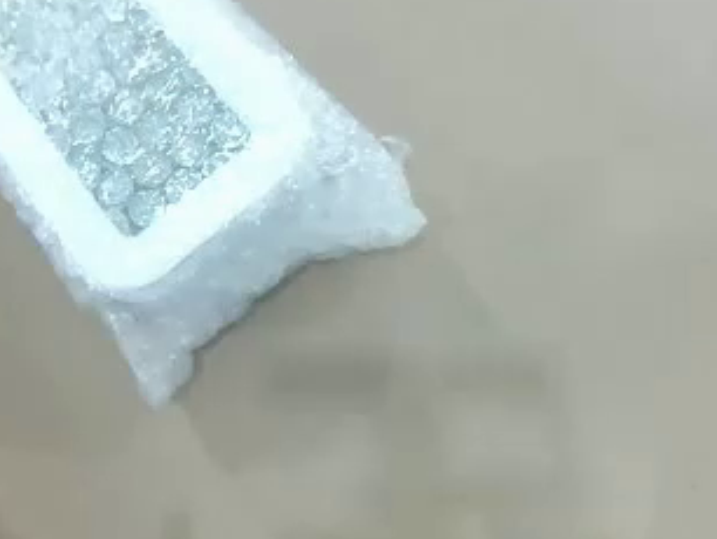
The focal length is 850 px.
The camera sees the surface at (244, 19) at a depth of 21.7 cm.
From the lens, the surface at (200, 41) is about 21.3 cm away.
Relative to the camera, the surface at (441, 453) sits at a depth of 24.2 cm.
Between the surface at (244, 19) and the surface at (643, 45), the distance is 13.0 cm.
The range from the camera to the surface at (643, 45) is 26.2 cm.
